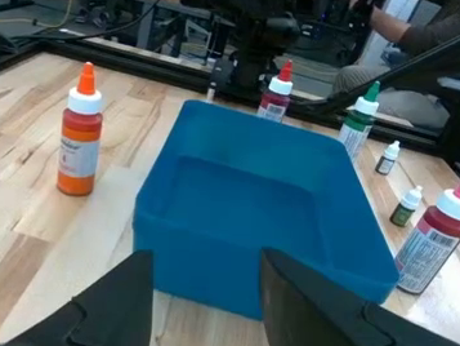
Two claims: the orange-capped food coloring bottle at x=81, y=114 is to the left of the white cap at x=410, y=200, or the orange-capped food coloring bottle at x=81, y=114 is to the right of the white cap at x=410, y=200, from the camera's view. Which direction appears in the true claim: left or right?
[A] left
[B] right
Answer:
[A] left
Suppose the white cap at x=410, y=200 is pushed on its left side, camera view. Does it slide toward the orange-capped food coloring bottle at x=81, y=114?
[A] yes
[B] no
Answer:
[B] no
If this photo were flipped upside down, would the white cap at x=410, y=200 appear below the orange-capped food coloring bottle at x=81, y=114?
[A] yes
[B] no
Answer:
[B] no
